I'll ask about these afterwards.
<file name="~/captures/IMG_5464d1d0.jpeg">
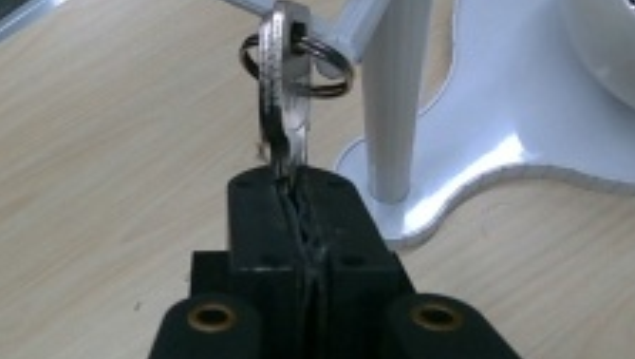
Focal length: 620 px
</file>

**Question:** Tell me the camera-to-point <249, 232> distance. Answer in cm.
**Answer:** 8.9

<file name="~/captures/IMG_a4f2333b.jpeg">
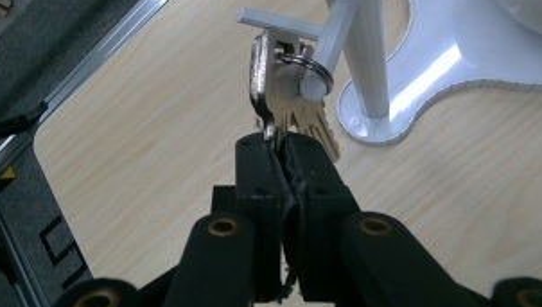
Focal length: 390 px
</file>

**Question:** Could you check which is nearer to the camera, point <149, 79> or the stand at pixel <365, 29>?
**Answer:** stand at pixel <365, 29>

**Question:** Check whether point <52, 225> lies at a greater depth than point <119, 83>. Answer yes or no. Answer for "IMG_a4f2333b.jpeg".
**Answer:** Yes.

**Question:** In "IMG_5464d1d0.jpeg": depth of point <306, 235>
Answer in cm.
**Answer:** 9.2

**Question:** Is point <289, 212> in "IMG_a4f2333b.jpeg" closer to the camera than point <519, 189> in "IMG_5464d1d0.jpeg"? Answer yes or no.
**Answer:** Yes.

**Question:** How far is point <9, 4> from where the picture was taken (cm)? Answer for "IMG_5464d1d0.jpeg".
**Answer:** 124.2

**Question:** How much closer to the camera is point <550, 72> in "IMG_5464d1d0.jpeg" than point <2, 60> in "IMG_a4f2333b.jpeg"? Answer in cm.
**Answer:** 107.9

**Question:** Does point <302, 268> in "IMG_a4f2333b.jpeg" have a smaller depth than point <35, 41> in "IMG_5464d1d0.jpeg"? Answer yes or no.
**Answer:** Yes.

